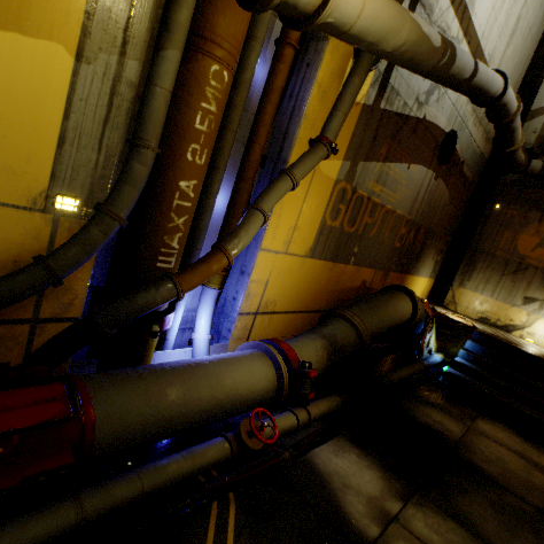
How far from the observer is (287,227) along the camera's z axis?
576 centimetres

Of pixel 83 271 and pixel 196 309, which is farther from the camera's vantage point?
pixel 196 309

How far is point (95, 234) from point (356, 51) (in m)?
4.54

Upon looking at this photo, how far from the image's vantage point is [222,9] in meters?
3.41

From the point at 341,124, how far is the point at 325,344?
319cm

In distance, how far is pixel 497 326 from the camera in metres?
11.9

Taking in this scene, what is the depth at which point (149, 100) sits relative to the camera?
322cm

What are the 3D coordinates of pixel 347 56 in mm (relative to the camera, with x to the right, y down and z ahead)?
(1055, -3072, 5337)

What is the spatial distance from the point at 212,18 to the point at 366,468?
5185mm

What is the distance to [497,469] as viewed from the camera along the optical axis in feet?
18.7

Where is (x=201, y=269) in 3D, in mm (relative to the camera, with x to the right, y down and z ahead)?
(-762, -28, 3863)

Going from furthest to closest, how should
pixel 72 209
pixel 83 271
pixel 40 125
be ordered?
pixel 83 271 → pixel 72 209 → pixel 40 125

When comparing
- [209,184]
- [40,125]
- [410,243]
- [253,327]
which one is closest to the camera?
[40,125]

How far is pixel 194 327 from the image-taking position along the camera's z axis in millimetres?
5161

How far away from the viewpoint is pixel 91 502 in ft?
8.22

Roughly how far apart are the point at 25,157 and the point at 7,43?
2.62 feet

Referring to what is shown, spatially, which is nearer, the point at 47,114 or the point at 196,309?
the point at 47,114

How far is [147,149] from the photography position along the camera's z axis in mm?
3322

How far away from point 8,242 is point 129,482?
86.4 inches

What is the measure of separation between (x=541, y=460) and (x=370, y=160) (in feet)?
19.5

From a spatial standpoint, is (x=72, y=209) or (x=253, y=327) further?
(x=253, y=327)

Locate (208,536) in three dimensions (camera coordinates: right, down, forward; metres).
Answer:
(-0.52, 2.13, 2.92)

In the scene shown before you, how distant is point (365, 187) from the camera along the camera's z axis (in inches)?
280
